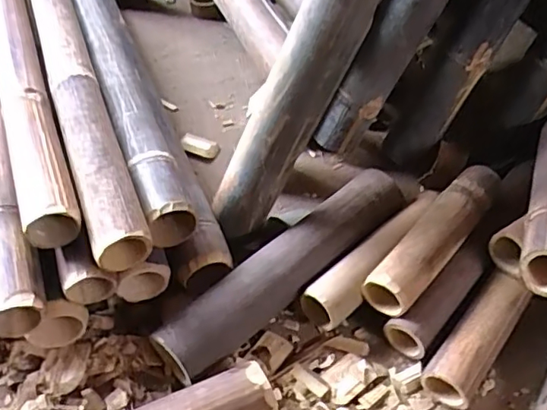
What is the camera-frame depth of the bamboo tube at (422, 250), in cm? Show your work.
Edge pixels: (493, 171), (374, 308)
Physical size parallel to the image plane ≈ 22.2 cm
Size in pixels = √((493 - 374)² + (308 - 171)²) = 181 px
Focal length ≈ 570 px
Depth = focal length × physical size / size in pixels = 570 × 22.2 / 181 = 69.9 cm
